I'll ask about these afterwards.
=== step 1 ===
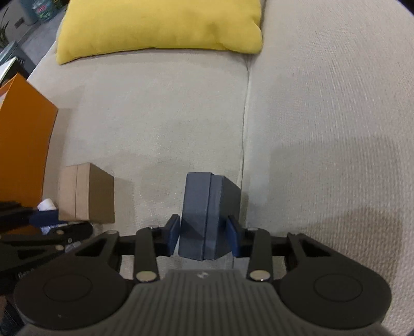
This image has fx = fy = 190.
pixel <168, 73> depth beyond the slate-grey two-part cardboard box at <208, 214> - 12.7 centimeters
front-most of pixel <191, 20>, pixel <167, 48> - Pixel <191, 20>
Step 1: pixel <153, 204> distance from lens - 21.4 centimeters
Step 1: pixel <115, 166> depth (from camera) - 22.3 centimeters
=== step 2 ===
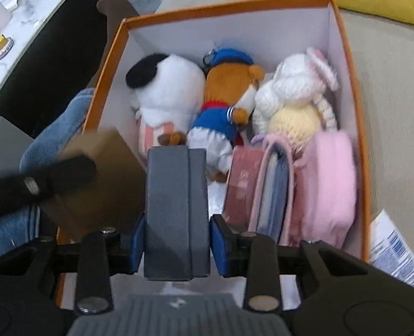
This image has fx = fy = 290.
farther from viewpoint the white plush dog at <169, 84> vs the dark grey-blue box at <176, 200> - The white plush dog
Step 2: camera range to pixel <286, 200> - 17.9 centimeters
